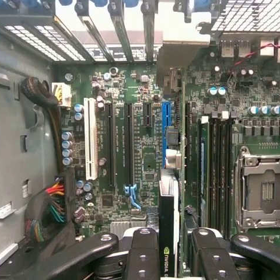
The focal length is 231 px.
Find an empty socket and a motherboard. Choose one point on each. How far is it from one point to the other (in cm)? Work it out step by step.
Empty socket: at (266, 189), depth ≈ 26.0 cm
Motherboard: at (143, 175), depth ≈ 25.7 cm
Difference in the image plane ≈ 14.1 cm
Depth difference = 26.0 - 25.7 = 0.3 cm
Straight-line distance = √(difference in the image plane² + depth difference²) = √(14.1² + 0.3²) = 14.1 cm
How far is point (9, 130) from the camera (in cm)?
17.3
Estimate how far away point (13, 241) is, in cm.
17.5
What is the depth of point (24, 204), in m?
0.192
